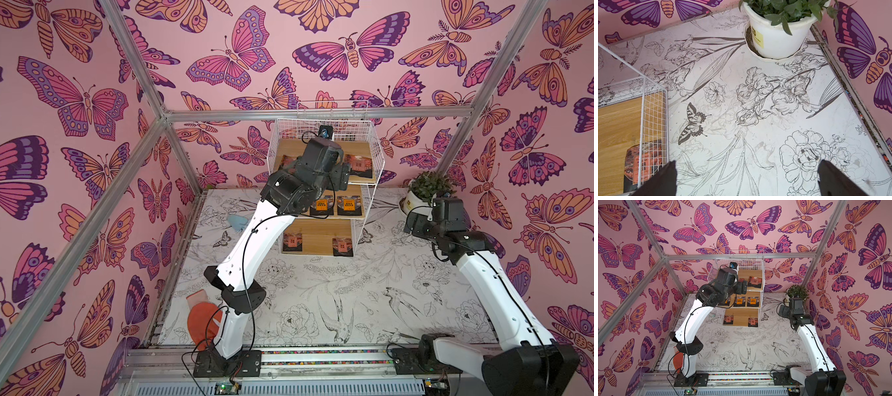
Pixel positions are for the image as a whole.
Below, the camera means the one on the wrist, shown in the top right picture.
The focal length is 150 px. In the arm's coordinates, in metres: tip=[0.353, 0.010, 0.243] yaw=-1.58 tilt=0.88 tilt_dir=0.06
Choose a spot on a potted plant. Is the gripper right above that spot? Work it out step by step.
Potted plant: at (777, 37)
Spot straight below the gripper: (758, 161)
Gap right in the image ≈ 0.047 m
Gap up in the image ≈ 0.209 m
Image right, in the arm's axes = (cos(yaw), sin(yaw)) = (cos(-1.58), sin(-1.58)) = (-0.009, -1.000)
Image up, in the arm's axes = (-sin(yaw), cos(yaw)) = (1.000, -0.009)
Move = gap right × image right + gap up × image up = 0.047 × (-0.009, -1.000) + 0.209 × (1.000, -0.009) = (0.209, -0.049) m
New position = tip + move = (0.353, 0.010) + (0.209, -0.049) = (0.562, -0.039) m
Length of the move = √(0.209² + (-0.049)²) = 0.215 m
Lined up (within 0.02 m)? 0.215 ≥ 0.02, so no
